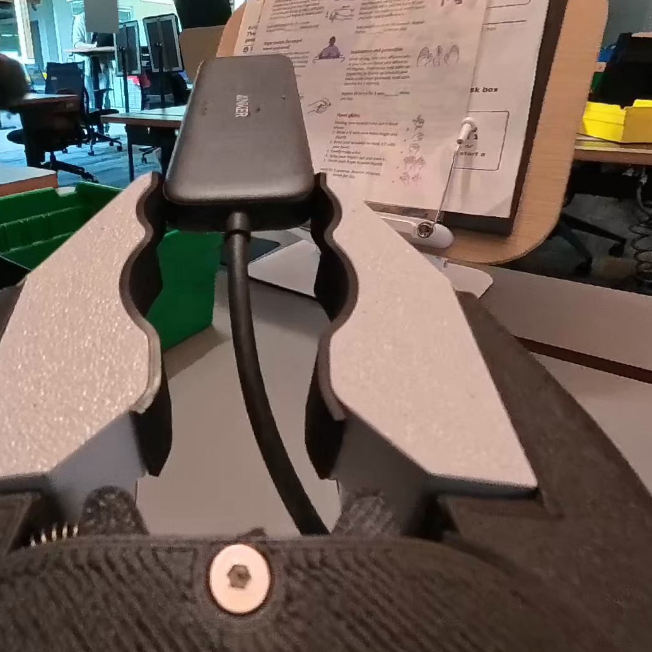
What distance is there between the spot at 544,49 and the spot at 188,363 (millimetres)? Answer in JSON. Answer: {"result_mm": 351}
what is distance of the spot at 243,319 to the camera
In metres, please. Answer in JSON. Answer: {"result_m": 0.114}
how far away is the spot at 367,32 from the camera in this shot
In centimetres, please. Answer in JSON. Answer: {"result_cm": 41.8}
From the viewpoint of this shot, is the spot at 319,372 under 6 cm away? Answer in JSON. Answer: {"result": false}
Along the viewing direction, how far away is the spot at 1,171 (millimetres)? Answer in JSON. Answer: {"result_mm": 865}
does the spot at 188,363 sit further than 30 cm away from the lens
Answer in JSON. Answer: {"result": true}
